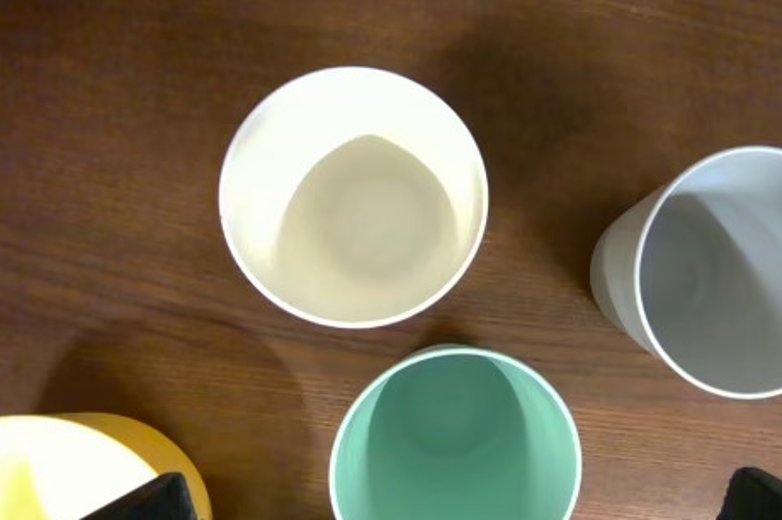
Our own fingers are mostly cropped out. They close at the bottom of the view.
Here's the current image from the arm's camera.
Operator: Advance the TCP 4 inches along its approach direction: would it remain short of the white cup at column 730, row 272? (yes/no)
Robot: yes
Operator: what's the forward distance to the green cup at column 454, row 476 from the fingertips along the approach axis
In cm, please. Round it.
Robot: 11 centimeters
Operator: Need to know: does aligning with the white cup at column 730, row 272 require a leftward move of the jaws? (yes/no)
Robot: no
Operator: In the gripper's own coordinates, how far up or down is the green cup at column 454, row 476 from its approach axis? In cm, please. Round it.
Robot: down: 10 centimeters
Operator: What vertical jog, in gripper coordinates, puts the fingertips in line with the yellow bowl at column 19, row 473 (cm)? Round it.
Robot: down: 10 centimeters
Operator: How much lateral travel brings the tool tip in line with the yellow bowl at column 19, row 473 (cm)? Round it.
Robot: left: 19 centimeters
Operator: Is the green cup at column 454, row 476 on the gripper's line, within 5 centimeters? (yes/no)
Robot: no
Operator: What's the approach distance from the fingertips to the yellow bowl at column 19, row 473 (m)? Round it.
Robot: 0.11 meters
